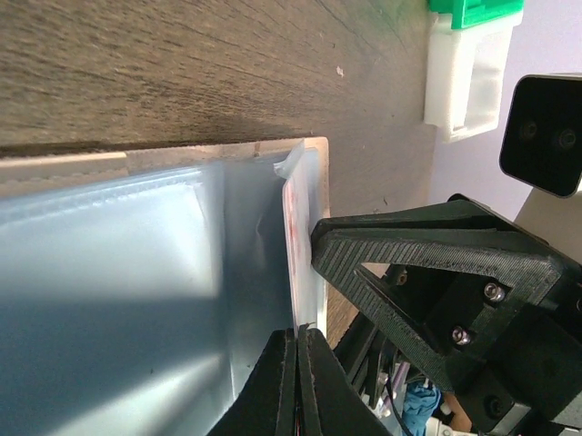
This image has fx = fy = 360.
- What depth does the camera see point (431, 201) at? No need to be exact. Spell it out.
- sixty-five centimetres
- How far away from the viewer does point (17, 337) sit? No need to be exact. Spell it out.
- five centimetres
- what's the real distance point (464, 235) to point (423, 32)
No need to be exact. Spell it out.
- twenty-nine centimetres
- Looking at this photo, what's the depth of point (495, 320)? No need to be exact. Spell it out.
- twelve centimetres
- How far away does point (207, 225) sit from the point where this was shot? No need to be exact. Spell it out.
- nine centimetres
